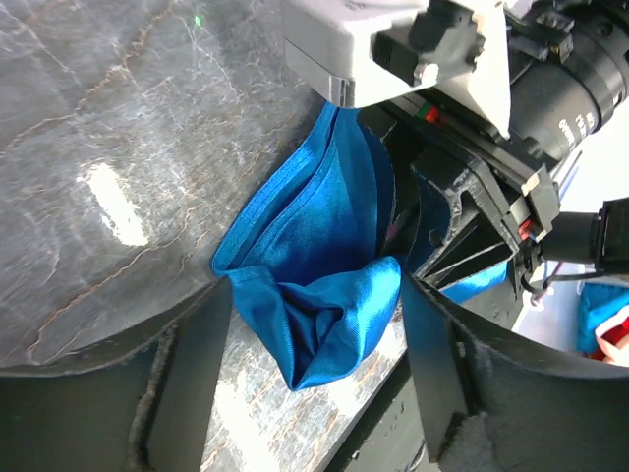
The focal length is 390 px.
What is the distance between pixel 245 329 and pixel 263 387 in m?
0.034

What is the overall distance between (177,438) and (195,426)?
0.040 feet

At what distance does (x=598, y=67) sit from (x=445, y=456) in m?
0.149

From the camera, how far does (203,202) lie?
15.7 centimetres

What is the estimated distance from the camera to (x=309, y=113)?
0.195 metres

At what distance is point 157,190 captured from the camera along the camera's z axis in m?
0.142

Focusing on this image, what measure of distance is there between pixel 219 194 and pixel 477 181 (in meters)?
0.101

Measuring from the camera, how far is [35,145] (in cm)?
11.5

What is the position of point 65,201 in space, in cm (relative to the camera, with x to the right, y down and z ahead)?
(-8.1, -1.2, 12.1)

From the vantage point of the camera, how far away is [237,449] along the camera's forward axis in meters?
0.179

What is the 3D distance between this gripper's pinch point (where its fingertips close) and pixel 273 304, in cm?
2.4

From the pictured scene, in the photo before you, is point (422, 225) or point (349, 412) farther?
point (349, 412)

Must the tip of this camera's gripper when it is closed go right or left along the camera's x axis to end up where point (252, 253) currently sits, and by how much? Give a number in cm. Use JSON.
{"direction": "left", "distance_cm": 2.9}

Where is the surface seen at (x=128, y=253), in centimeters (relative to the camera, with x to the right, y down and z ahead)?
(-6.8, 0.6, 13.7)

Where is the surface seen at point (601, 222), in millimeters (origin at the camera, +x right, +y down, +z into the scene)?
(310, -16, 419)

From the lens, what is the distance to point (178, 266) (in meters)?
0.151

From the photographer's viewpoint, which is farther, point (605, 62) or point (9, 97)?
point (605, 62)

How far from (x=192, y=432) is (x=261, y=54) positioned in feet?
0.495

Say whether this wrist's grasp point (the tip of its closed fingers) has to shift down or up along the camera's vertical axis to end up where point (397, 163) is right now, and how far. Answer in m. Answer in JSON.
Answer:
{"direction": "up", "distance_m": 0.051}

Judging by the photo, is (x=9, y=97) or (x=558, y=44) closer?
(x=9, y=97)

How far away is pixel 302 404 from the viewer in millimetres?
208

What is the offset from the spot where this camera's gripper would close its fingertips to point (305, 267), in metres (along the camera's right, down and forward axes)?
(-0.006, -0.003, 0.048)

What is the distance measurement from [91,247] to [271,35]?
119 millimetres

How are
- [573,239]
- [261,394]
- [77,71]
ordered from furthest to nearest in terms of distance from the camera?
[573,239]
[261,394]
[77,71]

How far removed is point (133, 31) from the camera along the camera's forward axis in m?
0.132

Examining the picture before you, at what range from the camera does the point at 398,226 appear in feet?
0.661

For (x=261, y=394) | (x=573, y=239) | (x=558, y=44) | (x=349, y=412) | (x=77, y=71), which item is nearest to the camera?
(x=77, y=71)
